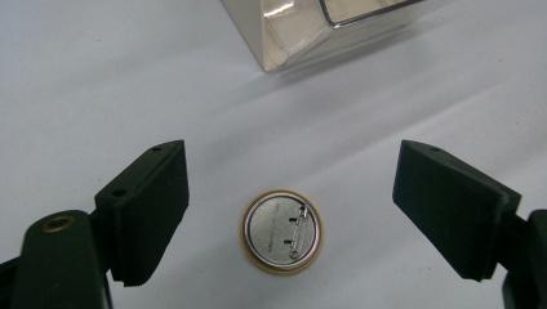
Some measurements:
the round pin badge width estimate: 4.2cm
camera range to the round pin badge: 15.2cm
